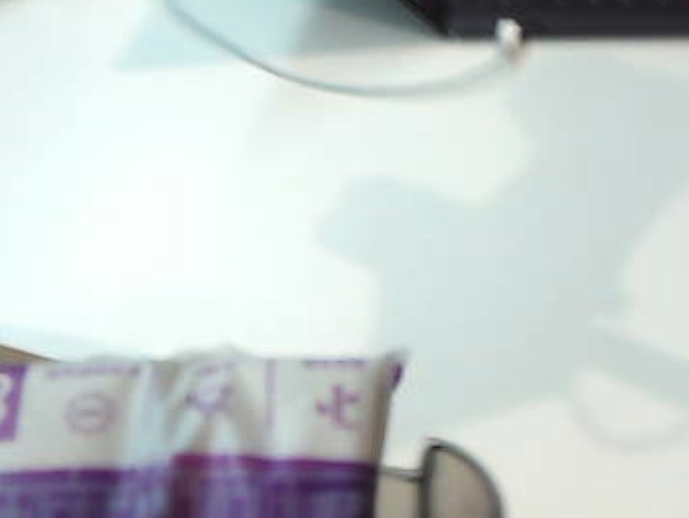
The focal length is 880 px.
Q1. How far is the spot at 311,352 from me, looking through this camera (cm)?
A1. 37.9 cm.

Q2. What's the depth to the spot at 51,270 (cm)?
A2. 42.9 cm.

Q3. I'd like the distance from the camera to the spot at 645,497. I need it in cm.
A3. 31.9 cm.

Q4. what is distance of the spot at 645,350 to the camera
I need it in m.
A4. 0.369 m.

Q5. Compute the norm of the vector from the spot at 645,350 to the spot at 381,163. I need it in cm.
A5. 17.0 cm.

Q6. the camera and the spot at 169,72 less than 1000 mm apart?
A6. Yes.

